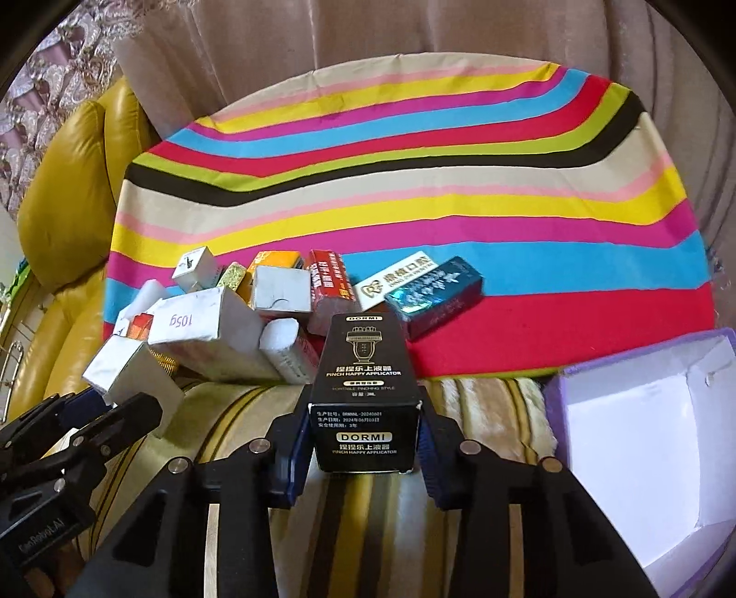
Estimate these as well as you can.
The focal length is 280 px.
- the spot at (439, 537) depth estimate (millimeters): 81
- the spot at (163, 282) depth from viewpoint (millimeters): 336
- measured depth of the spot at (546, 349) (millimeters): 173
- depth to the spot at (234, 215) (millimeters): 390
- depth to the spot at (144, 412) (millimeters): 89
